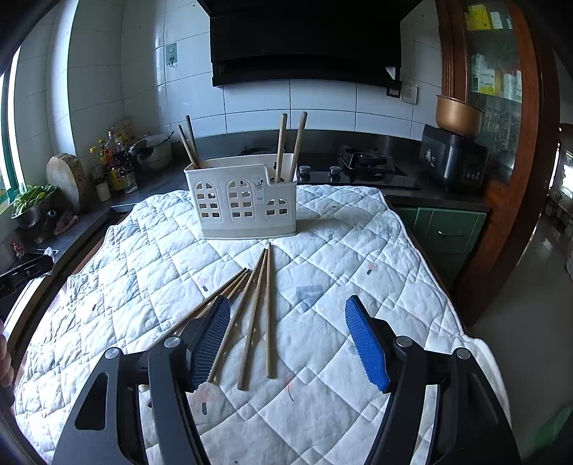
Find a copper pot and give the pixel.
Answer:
(458, 117)

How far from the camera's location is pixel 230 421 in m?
0.162

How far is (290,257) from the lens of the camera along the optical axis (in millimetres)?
369

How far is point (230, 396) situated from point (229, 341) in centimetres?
7.2

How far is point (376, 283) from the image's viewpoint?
31.0 centimetres

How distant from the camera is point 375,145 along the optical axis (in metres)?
0.995

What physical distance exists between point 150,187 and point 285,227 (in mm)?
697

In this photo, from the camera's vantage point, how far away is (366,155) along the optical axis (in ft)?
2.724

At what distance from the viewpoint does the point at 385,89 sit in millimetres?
829

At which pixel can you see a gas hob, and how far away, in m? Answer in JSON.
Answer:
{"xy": [358, 168], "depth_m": 0.794}

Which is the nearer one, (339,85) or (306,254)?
(306,254)

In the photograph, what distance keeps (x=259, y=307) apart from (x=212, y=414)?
0.507ft

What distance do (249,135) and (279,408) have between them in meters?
1.104

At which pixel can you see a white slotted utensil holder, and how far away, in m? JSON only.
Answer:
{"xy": [244, 200], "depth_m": 0.369}

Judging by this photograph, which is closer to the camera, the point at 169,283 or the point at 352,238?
the point at 169,283

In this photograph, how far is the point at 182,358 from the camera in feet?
0.215

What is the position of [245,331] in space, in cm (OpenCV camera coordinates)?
(-5.0, 10.9, 25.7)

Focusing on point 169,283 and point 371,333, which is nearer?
point 371,333

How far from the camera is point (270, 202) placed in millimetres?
377

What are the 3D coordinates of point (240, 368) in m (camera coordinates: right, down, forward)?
(-0.050, 0.138, 0.213)
